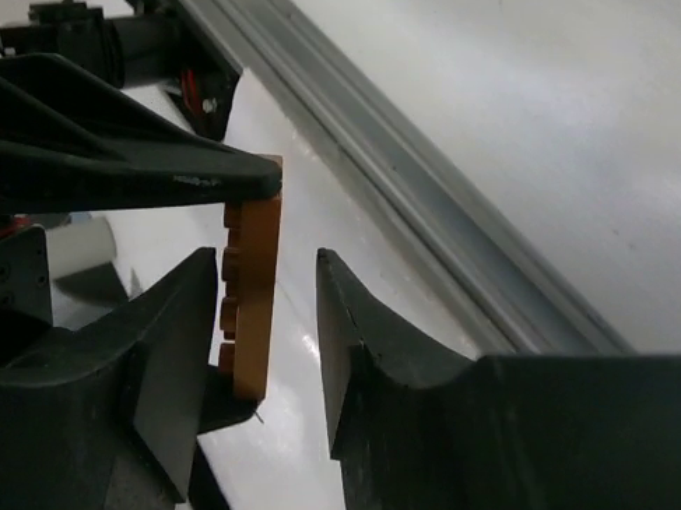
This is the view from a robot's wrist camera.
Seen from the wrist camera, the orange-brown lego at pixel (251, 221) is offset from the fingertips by 3 mm left.
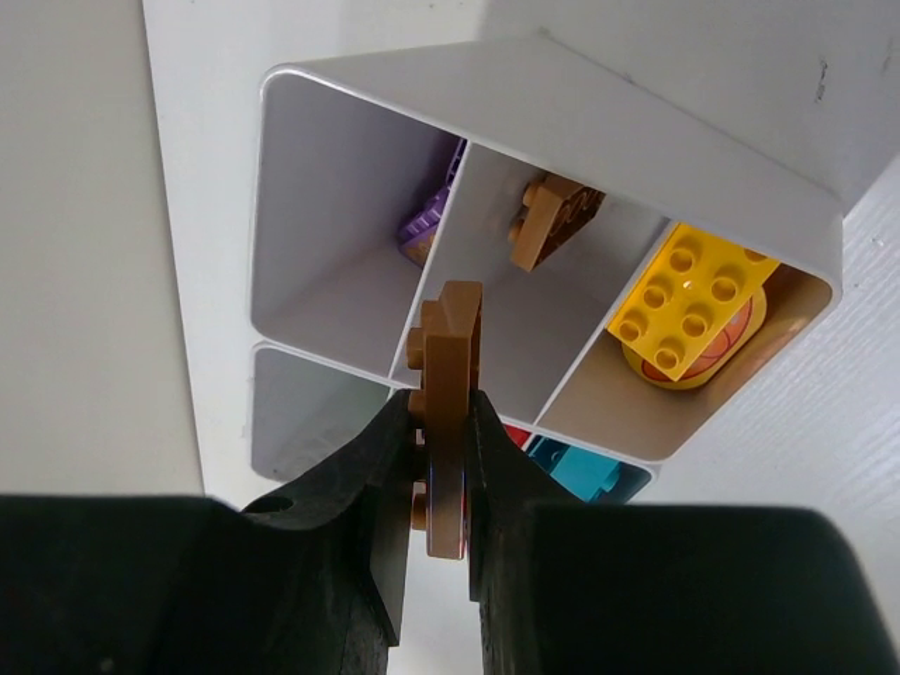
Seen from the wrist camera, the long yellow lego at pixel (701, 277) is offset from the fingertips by 83 mm right.
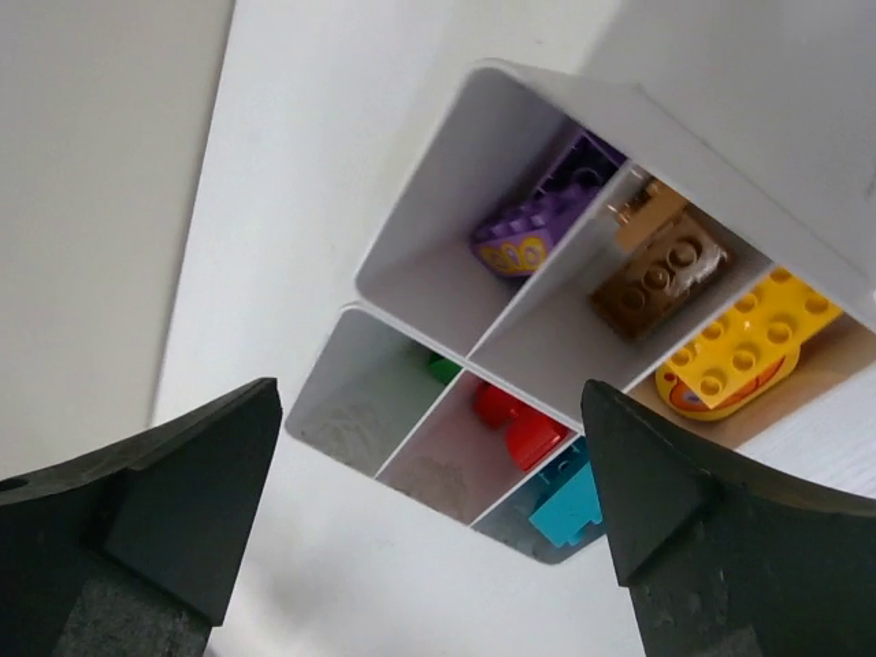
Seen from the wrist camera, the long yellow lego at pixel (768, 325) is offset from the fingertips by 122 mm right.
